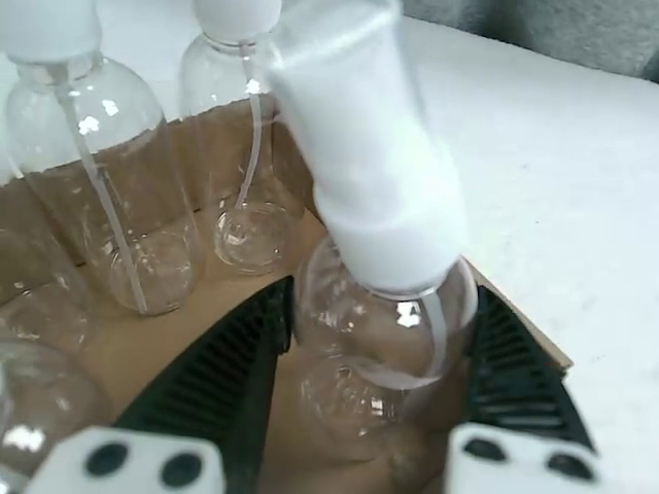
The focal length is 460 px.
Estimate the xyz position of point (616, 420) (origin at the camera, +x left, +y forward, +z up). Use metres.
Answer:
(-0.113, 0.189, -0.070)

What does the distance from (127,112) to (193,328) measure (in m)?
0.10

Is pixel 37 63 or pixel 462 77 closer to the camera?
pixel 37 63

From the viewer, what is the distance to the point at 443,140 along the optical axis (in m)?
0.28

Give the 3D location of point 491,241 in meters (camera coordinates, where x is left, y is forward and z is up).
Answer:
(-0.079, 0.241, 0.003)

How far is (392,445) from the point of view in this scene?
6.88 inches

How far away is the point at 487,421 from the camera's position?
8.4cm

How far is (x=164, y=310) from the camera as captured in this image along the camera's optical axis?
19.6 cm

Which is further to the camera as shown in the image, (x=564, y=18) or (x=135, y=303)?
(x=564, y=18)

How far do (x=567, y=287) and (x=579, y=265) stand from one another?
1.8 cm

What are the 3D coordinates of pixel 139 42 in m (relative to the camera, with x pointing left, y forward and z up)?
(0.134, 0.313, 0.138)

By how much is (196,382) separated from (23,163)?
0.08 metres

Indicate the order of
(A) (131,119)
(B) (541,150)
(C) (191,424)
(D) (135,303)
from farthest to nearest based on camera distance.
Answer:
(B) (541,150), (D) (135,303), (A) (131,119), (C) (191,424)

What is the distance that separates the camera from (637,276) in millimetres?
236

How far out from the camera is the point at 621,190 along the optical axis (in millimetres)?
274

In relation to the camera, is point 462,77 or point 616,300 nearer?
point 616,300

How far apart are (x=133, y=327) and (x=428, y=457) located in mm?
128

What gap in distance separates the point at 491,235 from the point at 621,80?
19.9 cm

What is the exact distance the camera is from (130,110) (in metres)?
0.13

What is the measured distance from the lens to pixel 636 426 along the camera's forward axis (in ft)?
0.62

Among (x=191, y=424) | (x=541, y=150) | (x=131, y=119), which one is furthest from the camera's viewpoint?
(x=541, y=150)

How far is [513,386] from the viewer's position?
9.3 centimetres

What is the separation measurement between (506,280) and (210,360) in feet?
0.54
